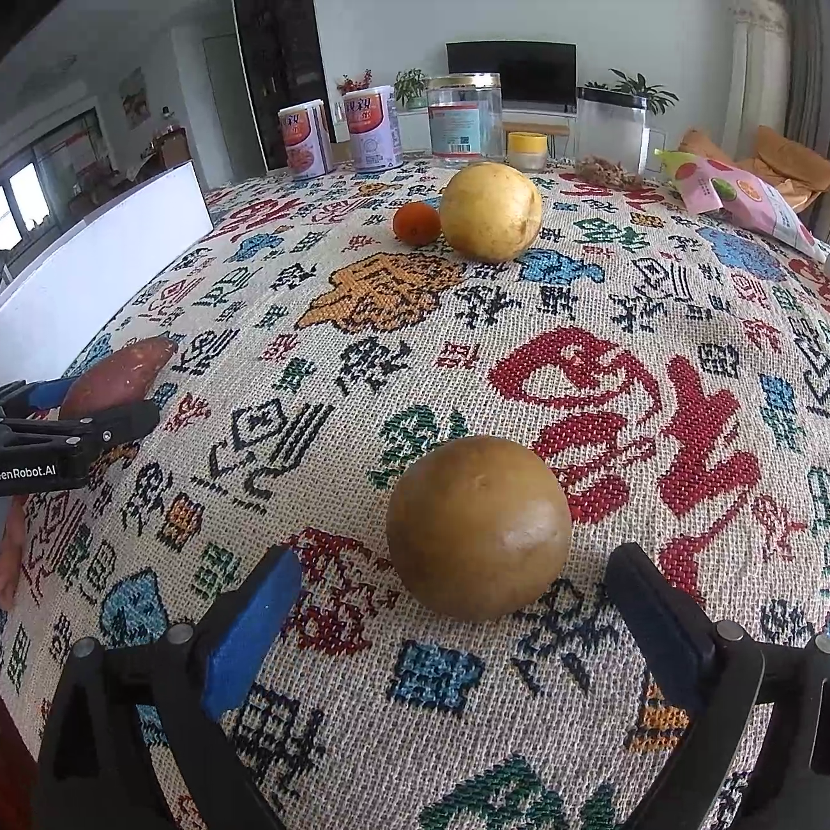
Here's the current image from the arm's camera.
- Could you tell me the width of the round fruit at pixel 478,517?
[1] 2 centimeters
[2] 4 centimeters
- [2]
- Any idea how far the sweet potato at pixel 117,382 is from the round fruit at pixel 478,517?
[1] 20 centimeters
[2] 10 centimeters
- [1]
